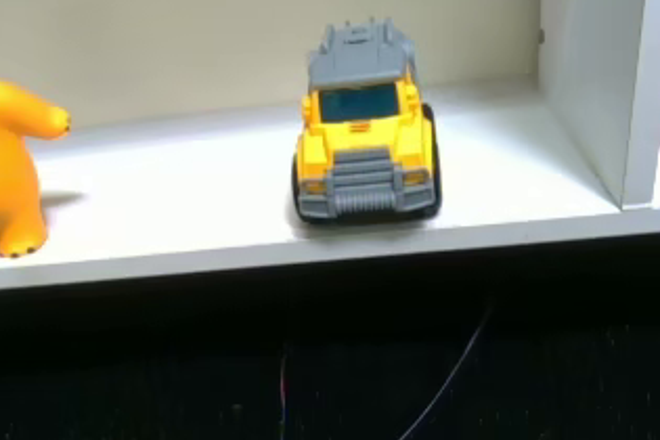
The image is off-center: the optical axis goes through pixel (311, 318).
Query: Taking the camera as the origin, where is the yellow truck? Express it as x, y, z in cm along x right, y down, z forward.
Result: (2.1, -5.5, 26.5)
